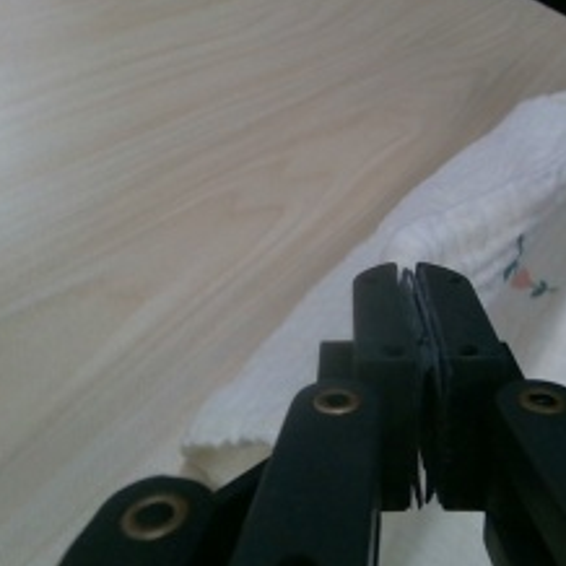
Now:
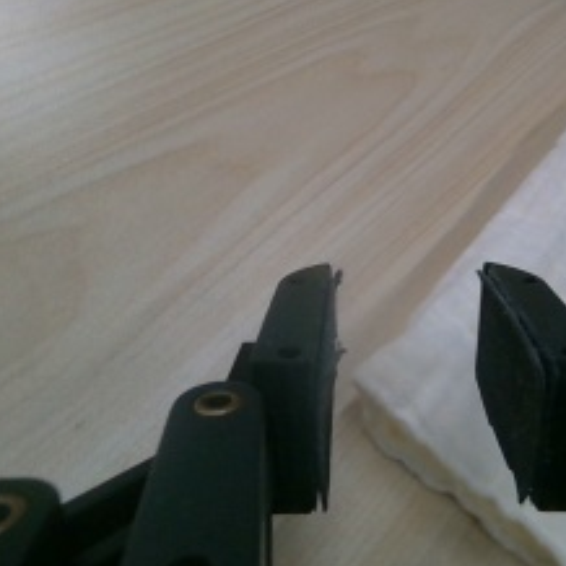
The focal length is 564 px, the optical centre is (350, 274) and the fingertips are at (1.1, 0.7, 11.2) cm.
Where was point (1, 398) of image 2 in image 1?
out of view
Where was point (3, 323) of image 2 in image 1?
out of view
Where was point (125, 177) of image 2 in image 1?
[34, 311]
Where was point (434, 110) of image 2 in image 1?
[296, 236]
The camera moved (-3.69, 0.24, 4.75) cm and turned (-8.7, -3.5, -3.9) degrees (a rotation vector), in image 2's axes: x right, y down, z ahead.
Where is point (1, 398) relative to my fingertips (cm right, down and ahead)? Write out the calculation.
Same point in image 1: out of view, so can't triangulate
Depth by eye ≈ 12.0 cm
Right of the camera = (x − centre x) × depth / focal length = (1 − 350) × 12.0 / 564 = -7.4 cm
Down from the camera = (y − centre y) × depth / focal length = (398 − 274) × 12.0 / 564 = 2.6 cm
Offset = (right, down, depth) − fingertips = (-7.4, 2.6, 12.0) − (1.1, 0.7, 11.2) = (-8.5, 1.9, 0.8) cm
Between the fingers? no
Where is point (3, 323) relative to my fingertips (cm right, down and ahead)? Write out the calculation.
Same point in image 1: out of view, so can't triangulate
Depth by eye ≈ 12.9 cm
Right of the camera = (x − centre x) × depth / focal length = (3 − 350) × 12.9 / 564 = -7.9 cm
Down from the camera = (y − centre y) × depth / focal length = (323 − 274) × 12.9 / 564 = 1.1 cm
Offset = (right, down, depth) − fingertips = (-7.9, 1.1, 12.9) − (1.1, 0.7, 11.2) = (-9.0, 0.4, 1.7) cm
Between the fingers? no
